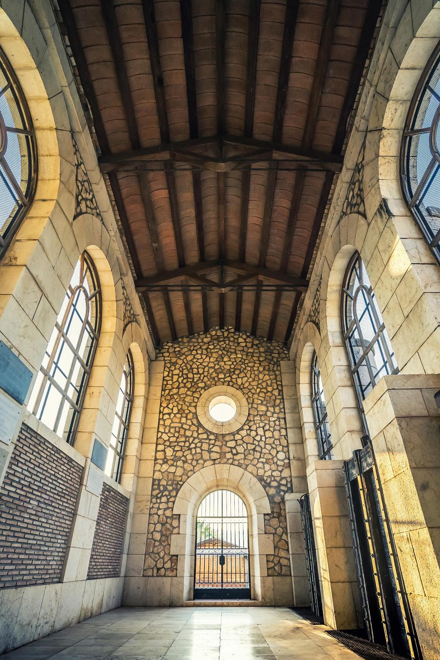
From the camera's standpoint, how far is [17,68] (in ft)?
11.2

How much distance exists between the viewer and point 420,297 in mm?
3097

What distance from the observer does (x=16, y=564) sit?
10.6 feet

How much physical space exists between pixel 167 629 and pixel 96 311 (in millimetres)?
4035

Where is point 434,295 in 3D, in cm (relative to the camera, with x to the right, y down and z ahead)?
(176, -28, 304)

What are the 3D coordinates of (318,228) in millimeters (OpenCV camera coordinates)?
(1524, -1568, 5727)

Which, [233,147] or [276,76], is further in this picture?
[233,147]

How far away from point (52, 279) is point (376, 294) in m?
3.32

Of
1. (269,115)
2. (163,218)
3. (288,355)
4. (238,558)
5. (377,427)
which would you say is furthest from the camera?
(288,355)

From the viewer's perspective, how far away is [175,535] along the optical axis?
6.49 m

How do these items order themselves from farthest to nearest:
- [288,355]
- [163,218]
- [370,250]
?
[288,355], [163,218], [370,250]

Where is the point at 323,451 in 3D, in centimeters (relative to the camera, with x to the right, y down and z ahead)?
(181, 212, 649)

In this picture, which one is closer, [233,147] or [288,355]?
[233,147]

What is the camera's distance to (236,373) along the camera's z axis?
8.16m

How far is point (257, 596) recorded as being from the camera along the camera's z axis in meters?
6.19

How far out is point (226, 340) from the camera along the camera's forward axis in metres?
8.66

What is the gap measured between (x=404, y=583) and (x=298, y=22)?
5.05 m

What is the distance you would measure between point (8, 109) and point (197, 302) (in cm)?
497

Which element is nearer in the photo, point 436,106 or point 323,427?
point 436,106

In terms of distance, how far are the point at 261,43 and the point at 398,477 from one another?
176 inches

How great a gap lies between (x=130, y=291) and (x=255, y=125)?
3292 mm

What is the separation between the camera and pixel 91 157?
4.54 metres

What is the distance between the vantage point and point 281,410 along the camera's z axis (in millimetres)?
7724
